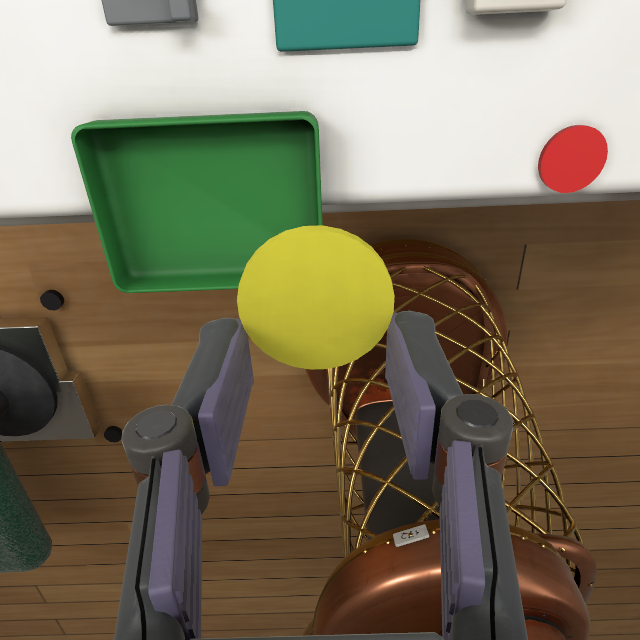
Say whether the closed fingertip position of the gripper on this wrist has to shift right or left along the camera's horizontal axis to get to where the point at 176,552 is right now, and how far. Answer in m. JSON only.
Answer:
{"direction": "left", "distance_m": 0.023}

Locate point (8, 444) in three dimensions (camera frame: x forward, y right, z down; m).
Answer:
(1.652, -1.112, 0.445)

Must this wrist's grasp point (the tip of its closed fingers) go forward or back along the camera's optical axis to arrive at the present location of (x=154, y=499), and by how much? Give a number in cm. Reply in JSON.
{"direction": "back", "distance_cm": 5.1}

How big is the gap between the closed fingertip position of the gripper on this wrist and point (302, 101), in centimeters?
24.1

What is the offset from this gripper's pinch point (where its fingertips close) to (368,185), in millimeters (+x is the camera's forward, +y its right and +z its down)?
(206, 36, -115)

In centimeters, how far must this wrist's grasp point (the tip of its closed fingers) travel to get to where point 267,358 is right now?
135.1

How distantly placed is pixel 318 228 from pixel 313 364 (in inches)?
1.73

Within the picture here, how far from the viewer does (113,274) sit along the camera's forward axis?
1.134 ft

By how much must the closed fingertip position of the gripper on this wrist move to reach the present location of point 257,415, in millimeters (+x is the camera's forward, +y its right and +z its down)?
(1455, -214, 313)

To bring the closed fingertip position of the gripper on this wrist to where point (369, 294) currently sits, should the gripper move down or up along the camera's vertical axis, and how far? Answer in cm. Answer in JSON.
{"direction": "up", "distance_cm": 2.3}

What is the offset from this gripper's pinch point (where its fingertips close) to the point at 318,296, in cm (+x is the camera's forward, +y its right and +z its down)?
(-0.1, 0.0, -2.3)

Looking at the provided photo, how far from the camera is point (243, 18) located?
0.289m

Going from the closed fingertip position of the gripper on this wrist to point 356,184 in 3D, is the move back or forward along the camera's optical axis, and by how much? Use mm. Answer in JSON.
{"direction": "forward", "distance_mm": 205}

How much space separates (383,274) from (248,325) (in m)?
0.043

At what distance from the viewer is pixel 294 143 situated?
0.323m

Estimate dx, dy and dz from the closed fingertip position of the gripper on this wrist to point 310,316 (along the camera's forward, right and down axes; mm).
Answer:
(2, -2, -17)

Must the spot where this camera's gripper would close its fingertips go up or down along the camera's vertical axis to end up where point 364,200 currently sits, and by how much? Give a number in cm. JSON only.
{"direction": "up", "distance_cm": 10.7}

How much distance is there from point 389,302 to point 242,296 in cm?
4.3

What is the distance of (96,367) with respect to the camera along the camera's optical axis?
1486 millimetres

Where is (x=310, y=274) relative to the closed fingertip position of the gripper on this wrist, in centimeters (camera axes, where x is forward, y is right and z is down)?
(-0.5, -0.2, -2.9)
